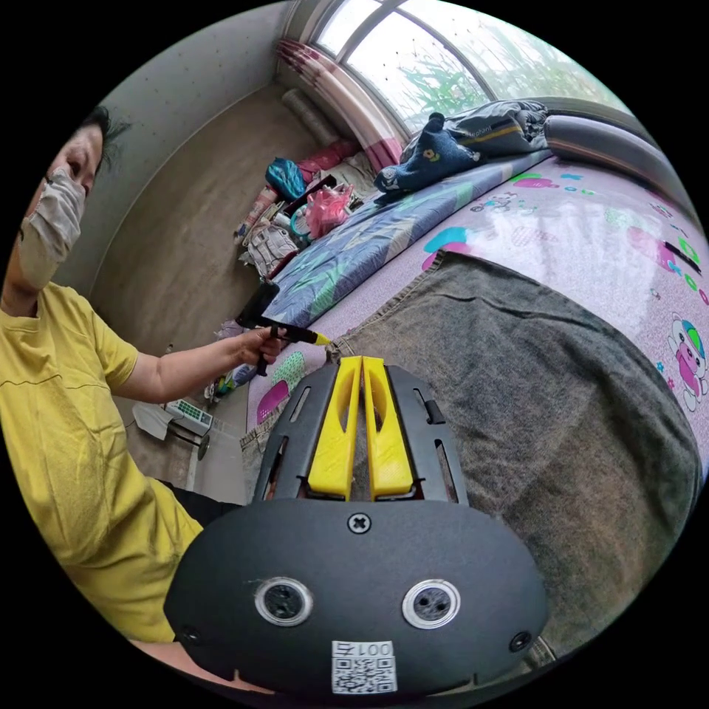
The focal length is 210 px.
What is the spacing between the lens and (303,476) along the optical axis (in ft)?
0.200

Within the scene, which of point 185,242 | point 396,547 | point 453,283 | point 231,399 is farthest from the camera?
point 231,399

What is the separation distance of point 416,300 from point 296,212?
4.794 feet

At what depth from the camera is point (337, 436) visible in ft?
0.244

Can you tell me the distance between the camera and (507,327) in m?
0.205

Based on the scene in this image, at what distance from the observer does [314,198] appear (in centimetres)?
105.9

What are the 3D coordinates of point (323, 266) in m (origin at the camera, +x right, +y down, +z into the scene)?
(-0.111, -0.316, 0.650)

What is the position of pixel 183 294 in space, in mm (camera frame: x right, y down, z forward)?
(-2281, -885, 2096)

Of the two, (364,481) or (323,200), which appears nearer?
(364,481)

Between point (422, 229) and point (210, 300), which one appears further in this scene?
point (210, 300)

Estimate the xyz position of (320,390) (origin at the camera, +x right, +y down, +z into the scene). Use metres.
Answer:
(-0.017, 0.013, 0.094)

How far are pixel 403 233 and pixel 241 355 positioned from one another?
1.557ft

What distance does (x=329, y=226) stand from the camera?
3.562 feet

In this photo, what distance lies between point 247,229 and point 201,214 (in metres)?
0.824

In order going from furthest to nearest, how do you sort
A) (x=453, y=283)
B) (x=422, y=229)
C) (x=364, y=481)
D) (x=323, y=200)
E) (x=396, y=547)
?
(x=323, y=200) → (x=422, y=229) → (x=453, y=283) → (x=364, y=481) → (x=396, y=547)

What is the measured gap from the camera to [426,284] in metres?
0.341

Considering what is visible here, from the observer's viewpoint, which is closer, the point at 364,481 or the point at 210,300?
the point at 364,481

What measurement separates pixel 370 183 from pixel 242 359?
85.71 inches

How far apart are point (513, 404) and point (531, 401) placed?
1.8 cm

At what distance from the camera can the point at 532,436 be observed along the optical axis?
0.134 metres

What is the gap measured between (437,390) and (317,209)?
1.323 m

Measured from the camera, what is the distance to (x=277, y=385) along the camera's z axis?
1.589 feet

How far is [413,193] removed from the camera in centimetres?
64.5
